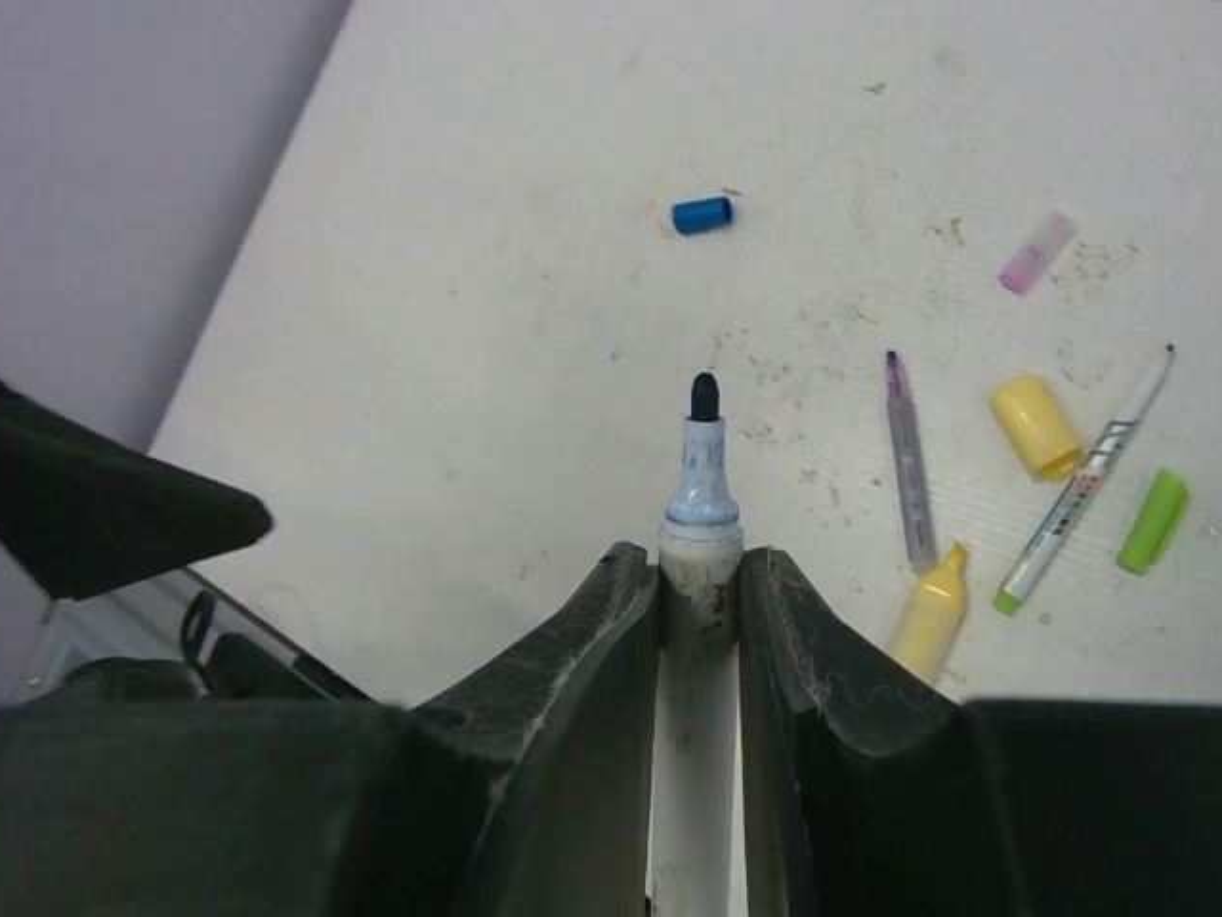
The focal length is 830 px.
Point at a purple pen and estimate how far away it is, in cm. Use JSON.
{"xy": [907, 461], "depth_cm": 37.7}
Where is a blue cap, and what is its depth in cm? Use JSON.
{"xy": [699, 214], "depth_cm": 45.0}
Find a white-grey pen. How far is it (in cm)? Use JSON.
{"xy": [699, 501], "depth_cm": 13.8}
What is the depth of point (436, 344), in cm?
52.5
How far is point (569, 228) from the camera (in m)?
0.50
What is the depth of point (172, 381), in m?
0.64
